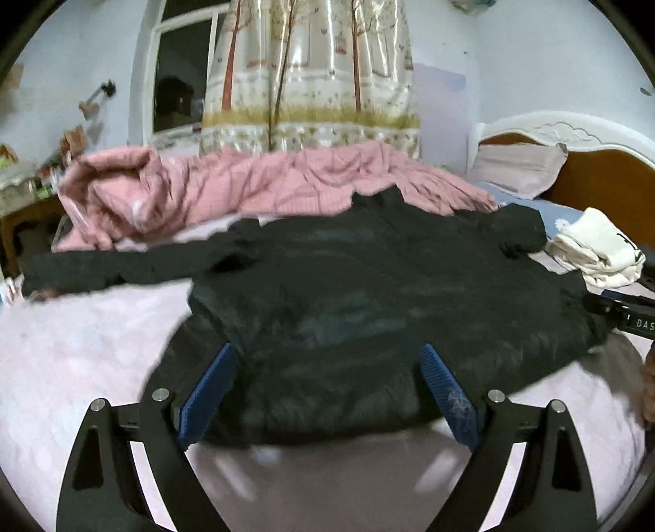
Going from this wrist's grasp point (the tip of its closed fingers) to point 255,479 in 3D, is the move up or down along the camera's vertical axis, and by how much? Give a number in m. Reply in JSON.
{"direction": "down", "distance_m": 0.077}

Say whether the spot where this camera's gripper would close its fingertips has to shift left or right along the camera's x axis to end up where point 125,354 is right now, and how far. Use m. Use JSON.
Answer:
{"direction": "left", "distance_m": 0.193}

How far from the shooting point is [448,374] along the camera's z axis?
0.09 meters

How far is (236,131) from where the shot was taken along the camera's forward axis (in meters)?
1.02

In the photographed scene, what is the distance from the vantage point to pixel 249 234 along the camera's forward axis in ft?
1.33

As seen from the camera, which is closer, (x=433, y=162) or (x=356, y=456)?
(x=356, y=456)

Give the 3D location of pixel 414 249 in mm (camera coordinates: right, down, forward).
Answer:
(141, -38, 381)

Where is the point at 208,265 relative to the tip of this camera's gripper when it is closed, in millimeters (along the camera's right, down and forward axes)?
(-155, -45, 178)

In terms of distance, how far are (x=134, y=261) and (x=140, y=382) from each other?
10.54 inches

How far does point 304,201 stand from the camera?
61.8 centimetres

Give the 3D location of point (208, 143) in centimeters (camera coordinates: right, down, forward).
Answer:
(-58.8, -65.2, 104.4)

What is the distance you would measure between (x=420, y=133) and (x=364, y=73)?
19.14 inches

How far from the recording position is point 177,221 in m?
0.52

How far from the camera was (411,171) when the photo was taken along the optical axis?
0.75 m

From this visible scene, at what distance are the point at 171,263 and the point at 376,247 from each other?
1.032 ft

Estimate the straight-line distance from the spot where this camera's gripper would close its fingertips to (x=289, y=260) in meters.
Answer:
0.22

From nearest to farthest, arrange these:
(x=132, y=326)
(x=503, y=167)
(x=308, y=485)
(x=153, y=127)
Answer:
(x=308, y=485)
(x=132, y=326)
(x=503, y=167)
(x=153, y=127)

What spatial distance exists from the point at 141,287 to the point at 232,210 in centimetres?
39.2

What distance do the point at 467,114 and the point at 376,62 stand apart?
0.69 meters

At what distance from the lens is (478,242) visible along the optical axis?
415 millimetres

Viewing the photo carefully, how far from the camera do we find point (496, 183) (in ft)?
2.65

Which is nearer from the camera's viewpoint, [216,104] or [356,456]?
[356,456]

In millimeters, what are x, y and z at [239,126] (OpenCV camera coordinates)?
(-417, -706, 1014)

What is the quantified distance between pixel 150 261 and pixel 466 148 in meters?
1.73

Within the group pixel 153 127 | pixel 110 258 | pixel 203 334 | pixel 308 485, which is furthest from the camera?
pixel 153 127

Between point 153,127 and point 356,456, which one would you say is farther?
point 153,127

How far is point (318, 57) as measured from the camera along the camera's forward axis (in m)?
0.91
